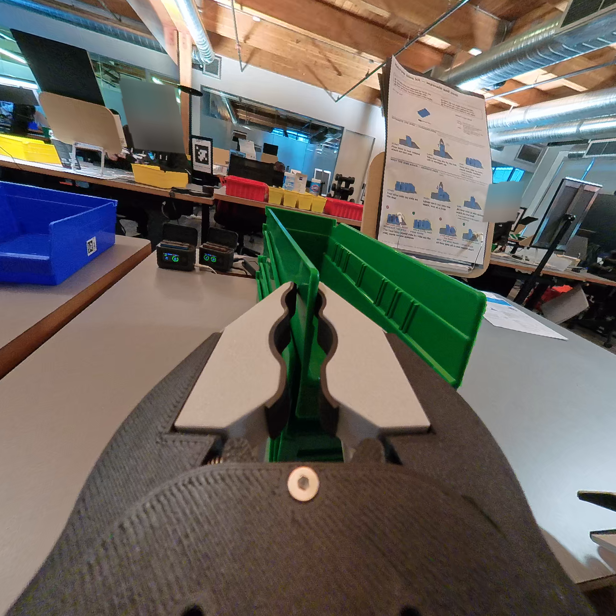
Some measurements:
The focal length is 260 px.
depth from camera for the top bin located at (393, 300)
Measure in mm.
219 millimetres

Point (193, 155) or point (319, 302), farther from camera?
point (193, 155)

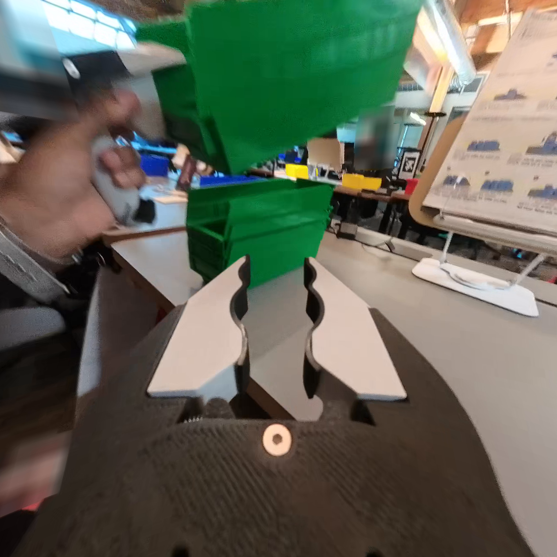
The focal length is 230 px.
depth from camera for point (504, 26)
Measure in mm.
4028 millimetres

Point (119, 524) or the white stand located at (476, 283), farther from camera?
the white stand located at (476, 283)

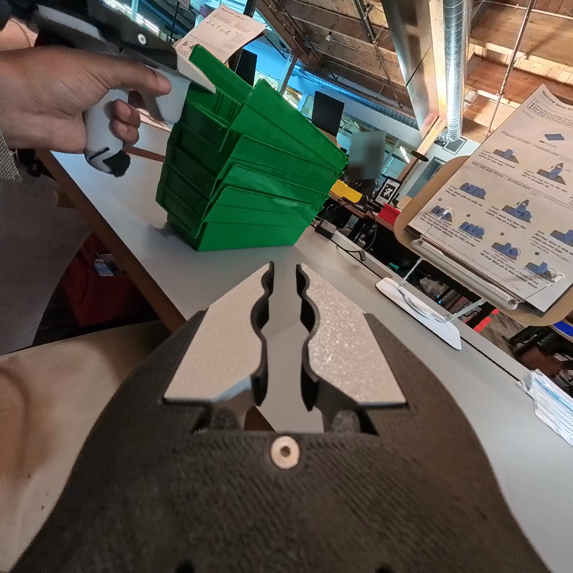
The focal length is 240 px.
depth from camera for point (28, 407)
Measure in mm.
198 millimetres

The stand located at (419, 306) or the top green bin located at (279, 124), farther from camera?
the stand

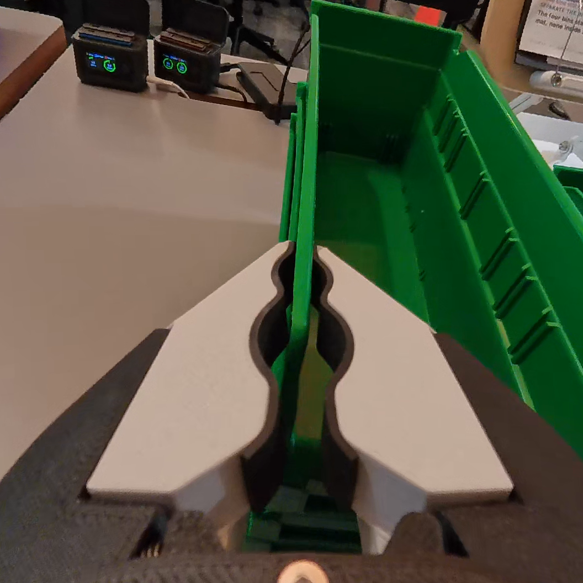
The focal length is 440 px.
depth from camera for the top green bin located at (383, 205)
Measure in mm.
310 millimetres

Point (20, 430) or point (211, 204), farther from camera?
point (211, 204)

